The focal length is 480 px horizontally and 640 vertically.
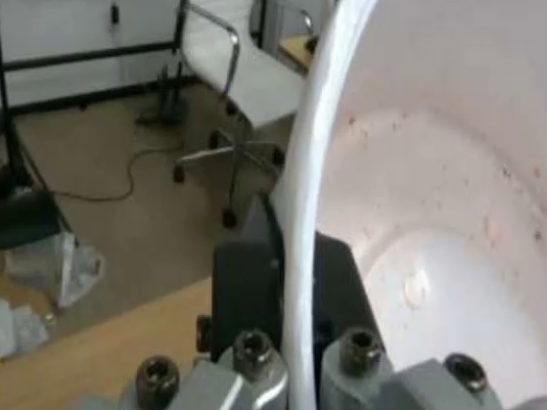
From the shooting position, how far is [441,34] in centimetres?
20.9

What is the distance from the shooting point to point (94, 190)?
2325mm

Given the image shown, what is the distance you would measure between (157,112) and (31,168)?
1.037 meters

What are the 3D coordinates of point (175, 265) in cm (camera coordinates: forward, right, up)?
(207.3, -43.2, -20.0)

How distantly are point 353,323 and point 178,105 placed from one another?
300.4cm

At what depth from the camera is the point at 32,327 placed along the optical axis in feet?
5.187

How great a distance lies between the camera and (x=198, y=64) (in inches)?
86.00

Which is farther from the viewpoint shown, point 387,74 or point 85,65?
point 85,65

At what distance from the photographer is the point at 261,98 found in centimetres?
219.7

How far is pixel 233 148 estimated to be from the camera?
8.257 ft

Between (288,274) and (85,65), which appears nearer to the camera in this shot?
(288,274)

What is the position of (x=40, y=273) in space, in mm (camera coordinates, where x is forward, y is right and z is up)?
(1776, -905, -199)

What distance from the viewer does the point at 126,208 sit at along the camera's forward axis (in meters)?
2.275

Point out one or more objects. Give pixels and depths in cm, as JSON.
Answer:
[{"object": "white bowl", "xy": [543, 171], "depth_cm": 23.8}]

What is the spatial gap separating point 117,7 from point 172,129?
0.647 meters

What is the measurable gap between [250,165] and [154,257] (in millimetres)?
795

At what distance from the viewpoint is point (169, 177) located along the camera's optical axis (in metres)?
2.523

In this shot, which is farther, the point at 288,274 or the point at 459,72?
the point at 459,72
